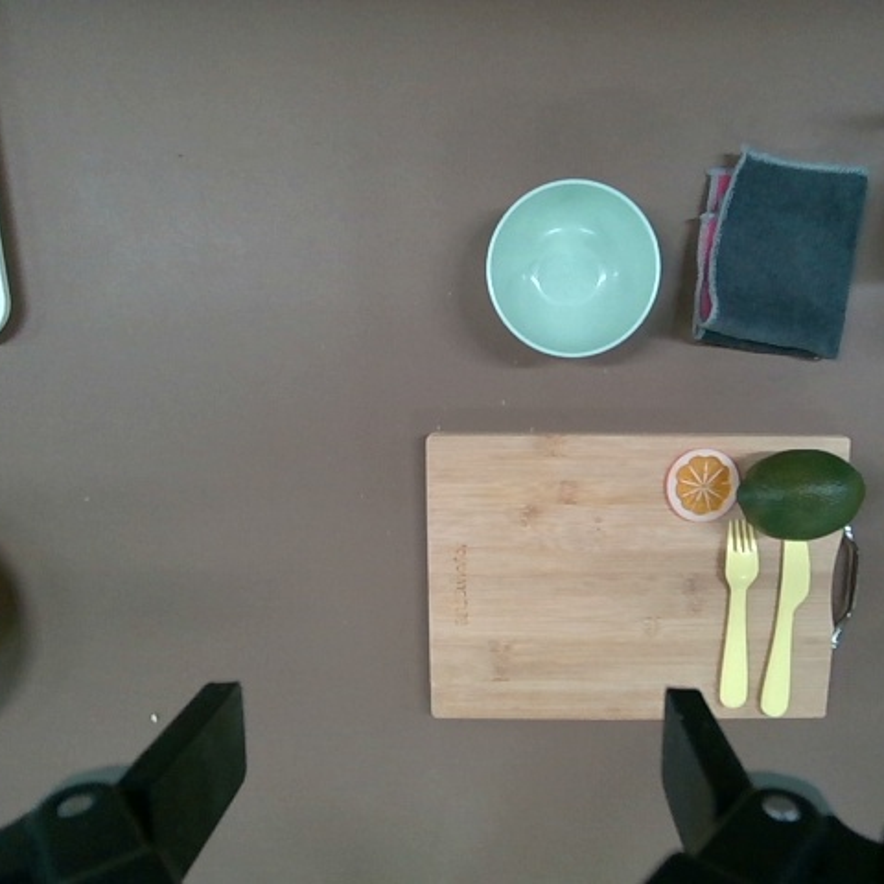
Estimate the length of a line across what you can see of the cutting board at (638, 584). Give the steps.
Real size: about 24.1 cm
Endpoints: (638, 435), (638, 719)
Apparent size = 719 - 435 = 284 px
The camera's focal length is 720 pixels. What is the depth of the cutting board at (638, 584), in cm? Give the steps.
Distance from the camera = focal length * real size / apparent size = 720 * 24.1 / 284 = 61.1 cm
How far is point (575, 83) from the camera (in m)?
0.526
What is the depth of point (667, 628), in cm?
58.1
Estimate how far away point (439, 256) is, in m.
0.547
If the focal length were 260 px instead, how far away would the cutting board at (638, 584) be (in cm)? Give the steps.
Distance from the camera = focal length * real size / apparent size = 260 * 24.1 / 284 = 22.1 cm
